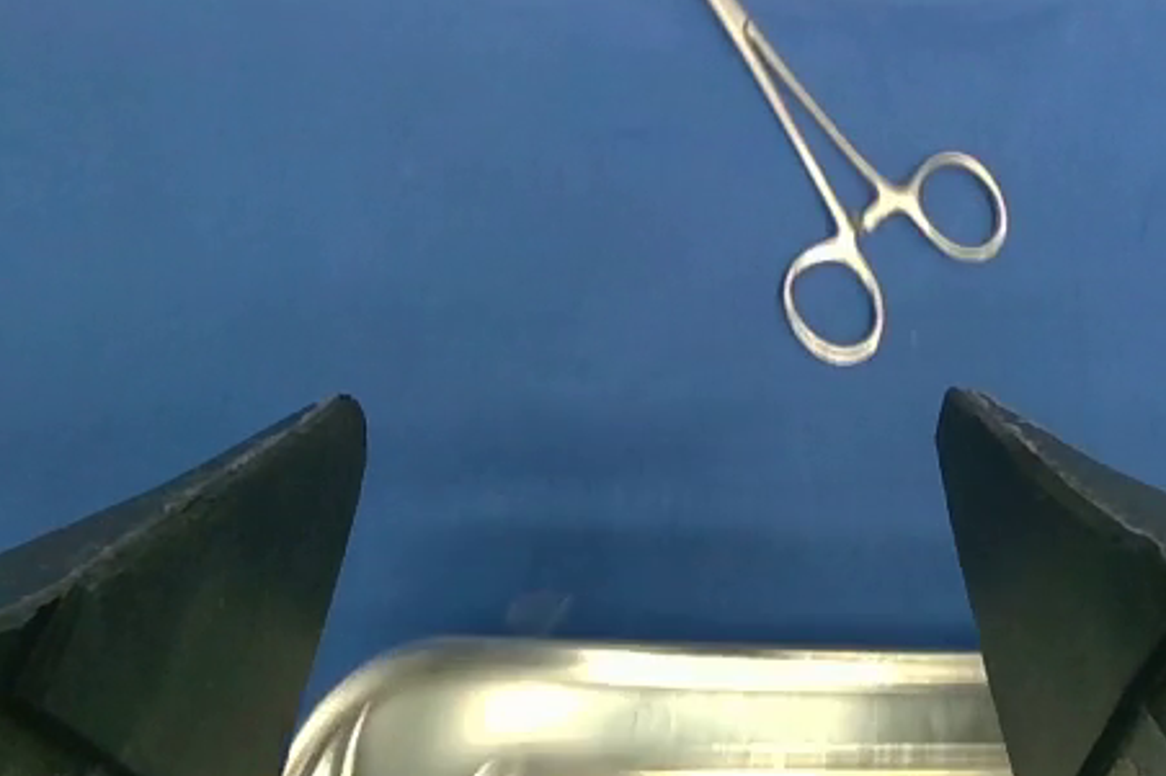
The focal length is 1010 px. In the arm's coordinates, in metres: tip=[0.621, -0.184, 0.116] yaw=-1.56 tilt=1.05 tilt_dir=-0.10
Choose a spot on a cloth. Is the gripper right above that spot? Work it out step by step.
Cloth: pixel (184, 199)
Where the gripper would land: (597, 423)
Offset right in the image ≈ -0.092 m
Offset up in the image ≈ 0.047 m
Image right, in the arm's axes = (cos(yaw), sin(yaw)) = (cos(-1.56), sin(-1.56)) = (0.011, -1.000)
Image up, in the arm's axes = (-sin(yaw), cos(yaw)) = (1.000, 0.011)
Move = offset right × image right + offset up × image up = -0.092 × (0.011, -1.000) + 0.047 × (1.000, 0.011) = (0.046, 0.093) m
Target = tip + move = (0.621, -0.184) + (0.046, 0.093) = (0.667, -0.091) m
Length of the move = √(0.046² + 0.093²) = 0.104 m
Lined up (within 0.02 m)? 0.104 ≥ 0.02, so no
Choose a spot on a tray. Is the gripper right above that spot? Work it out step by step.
Tray: pixel (460, 746)
Where the gripper would land: (597, 423)
Offset right in the image ≈ -0.029 m
Offset up in the image ≈ -0.069 m
Image right, in the arm's axes = (cos(yaw), sin(yaw)) = (cos(-1.56), sin(-1.56)) = (0.011, -1.000)
Image up, in the arm's axes = (-sin(yaw), cos(yaw)) = (1.000, 0.011)
Move = offset right × image right + offset up × image up = -0.029 × (0.011, -1.000) + (-0.069) × (1.000, 0.011) = (-0.069, 0.028) m
Target = tip + move = (0.621, -0.184) + (-0.069, 0.028) = (0.552, -0.156) m
Length of the move = √((-0.069)² + 0.028²) = 0.074 m
Lined up (within 0.02 m)? 0.074 ≥ 0.02, so no
